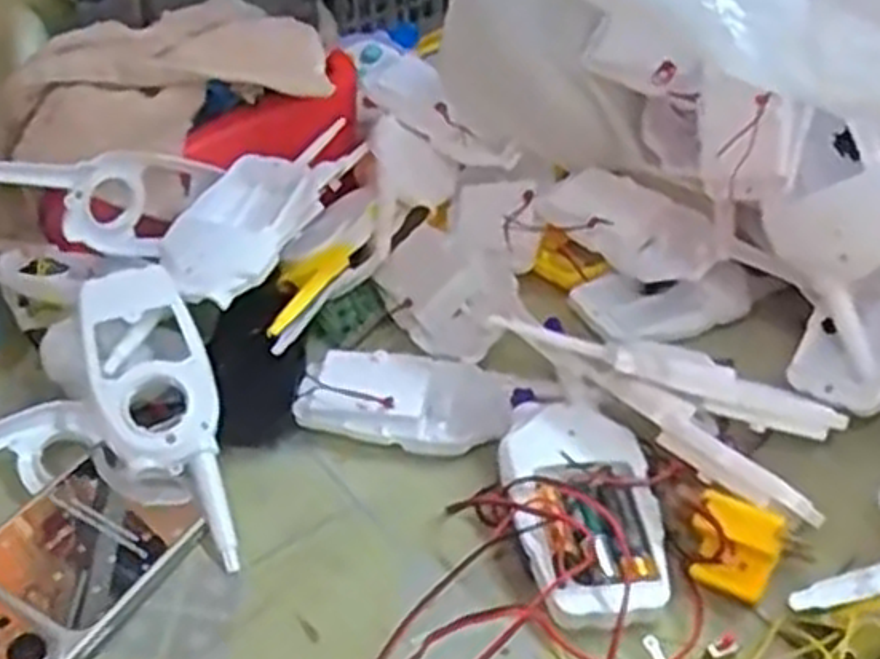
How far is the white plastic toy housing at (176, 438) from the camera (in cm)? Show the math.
Edge pixels: (92, 279), (236, 572)
Physical size ≈ 16.2 cm
Apparent size = √((236 − 92)² + (572 − 279)²) = 326 px
Focal length ≈ 1040 px
Depth = focal length × physical size / apparent size = 1040 × 16.2 / 326 = 51.7 cm
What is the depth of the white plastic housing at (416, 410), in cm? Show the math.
Edge pixels: (300, 384), (511, 421)
Physical size ≈ 11.1 cm
Apparent size = √((511 − 300)² + (421 − 384)²) = 214 px
Depth = focal length × physical size / apparent size = 1040 × 11.1 / 214 = 53.9 cm
